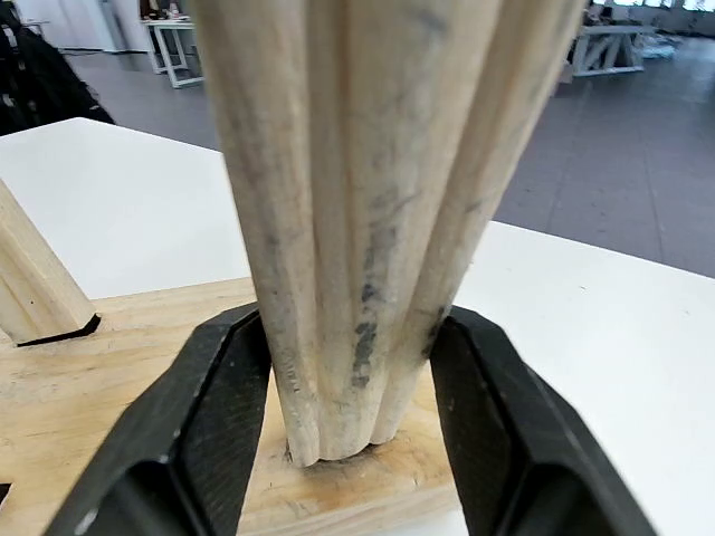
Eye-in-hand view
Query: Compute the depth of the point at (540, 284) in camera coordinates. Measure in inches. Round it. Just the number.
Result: 10
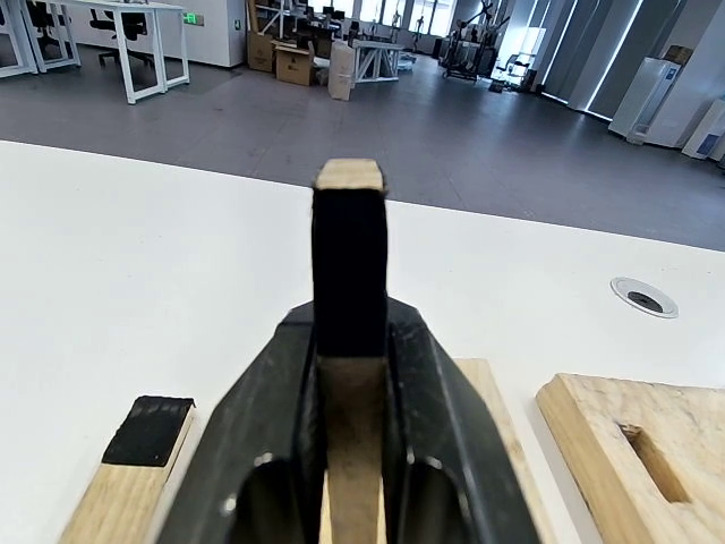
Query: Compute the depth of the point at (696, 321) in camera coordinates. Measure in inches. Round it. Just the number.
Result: 12
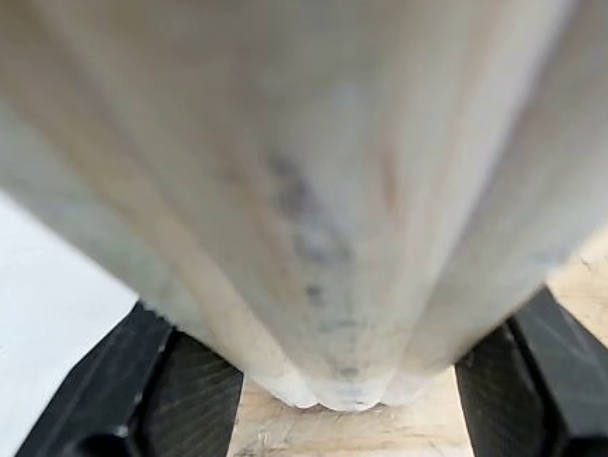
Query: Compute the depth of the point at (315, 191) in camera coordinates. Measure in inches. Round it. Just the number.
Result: 2
